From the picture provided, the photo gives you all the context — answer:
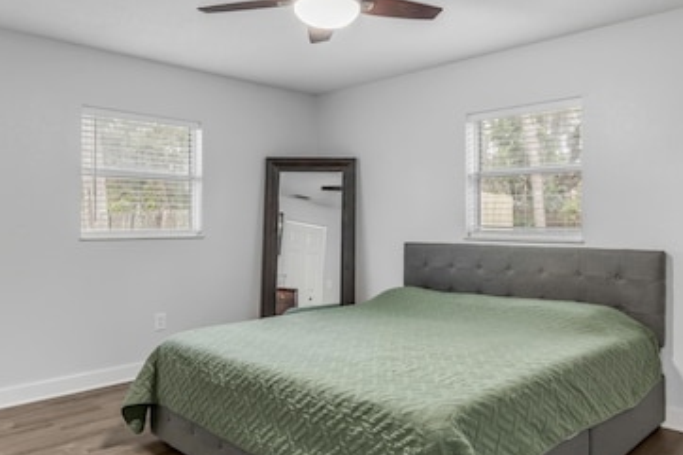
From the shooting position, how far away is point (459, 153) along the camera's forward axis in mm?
4230

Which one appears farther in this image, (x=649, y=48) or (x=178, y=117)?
(x=178, y=117)

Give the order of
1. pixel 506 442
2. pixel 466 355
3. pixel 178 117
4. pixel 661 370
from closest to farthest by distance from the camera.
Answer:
1. pixel 506 442
2. pixel 466 355
3. pixel 661 370
4. pixel 178 117

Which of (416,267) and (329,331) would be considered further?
(416,267)

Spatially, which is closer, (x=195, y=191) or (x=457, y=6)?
(x=457, y=6)

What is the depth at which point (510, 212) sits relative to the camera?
3970 millimetres

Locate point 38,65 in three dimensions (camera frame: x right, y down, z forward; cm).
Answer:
(-200, -109, 389)

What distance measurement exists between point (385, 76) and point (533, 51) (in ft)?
4.50

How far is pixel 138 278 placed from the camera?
173 inches

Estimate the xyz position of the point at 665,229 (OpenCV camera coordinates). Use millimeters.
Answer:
(1953, 10, 3141)

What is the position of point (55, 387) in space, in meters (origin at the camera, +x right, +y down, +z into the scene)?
(-1.92, 1.09, 3.97)

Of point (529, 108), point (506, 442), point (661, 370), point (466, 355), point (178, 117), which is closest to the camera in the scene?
point (506, 442)

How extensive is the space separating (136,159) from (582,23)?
3.34m

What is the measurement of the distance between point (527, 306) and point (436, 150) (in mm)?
1586

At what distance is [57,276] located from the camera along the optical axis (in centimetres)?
402

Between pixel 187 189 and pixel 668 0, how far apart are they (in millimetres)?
3700

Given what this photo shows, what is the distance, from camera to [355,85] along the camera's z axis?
5.07 m

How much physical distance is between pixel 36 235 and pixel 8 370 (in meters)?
0.89

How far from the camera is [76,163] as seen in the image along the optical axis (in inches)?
160

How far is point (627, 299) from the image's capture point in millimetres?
3189

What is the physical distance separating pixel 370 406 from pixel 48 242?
296 centimetres

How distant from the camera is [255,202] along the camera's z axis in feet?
16.5

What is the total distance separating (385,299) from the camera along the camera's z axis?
4142mm
